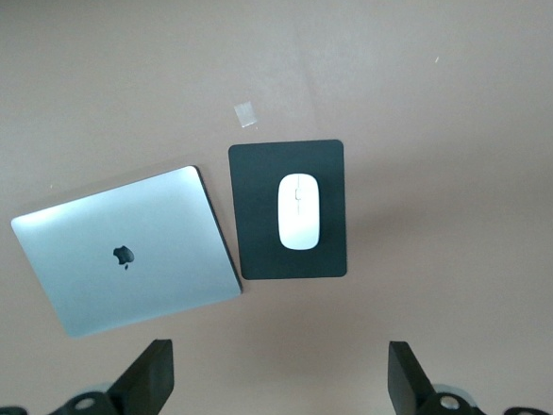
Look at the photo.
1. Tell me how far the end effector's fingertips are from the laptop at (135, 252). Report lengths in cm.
44.5
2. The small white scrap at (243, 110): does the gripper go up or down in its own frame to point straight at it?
up
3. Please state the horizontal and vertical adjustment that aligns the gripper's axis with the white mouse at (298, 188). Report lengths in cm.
right by 0.1 and up by 6.4
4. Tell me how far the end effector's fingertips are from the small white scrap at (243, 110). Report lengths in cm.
39.7
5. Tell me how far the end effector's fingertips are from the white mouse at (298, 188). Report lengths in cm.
34.7
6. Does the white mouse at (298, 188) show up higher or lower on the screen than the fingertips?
higher
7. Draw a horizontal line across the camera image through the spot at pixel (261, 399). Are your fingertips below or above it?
above
